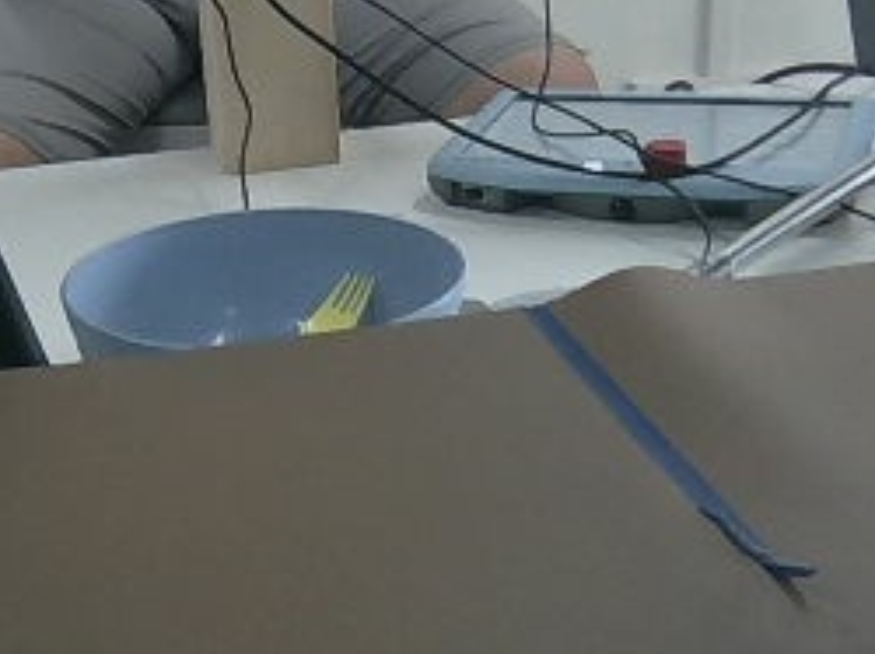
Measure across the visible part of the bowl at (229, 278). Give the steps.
True size ≈ 19.3 cm
Edges: (65, 299), (458, 250)
Size in the image = √((458 - 65)² + (299 - 250)²) = 396 px
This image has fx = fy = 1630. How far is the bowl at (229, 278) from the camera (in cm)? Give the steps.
Depth = focal length × true size / size in the image = 1630 × 19.3 / 396 = 79.4 cm
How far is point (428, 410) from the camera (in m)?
0.620
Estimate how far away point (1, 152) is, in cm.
135.2
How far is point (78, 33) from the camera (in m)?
1.489
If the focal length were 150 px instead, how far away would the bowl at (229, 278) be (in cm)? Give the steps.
Depth = focal length × true size / size in the image = 150 × 19.3 / 396 = 7.3 cm
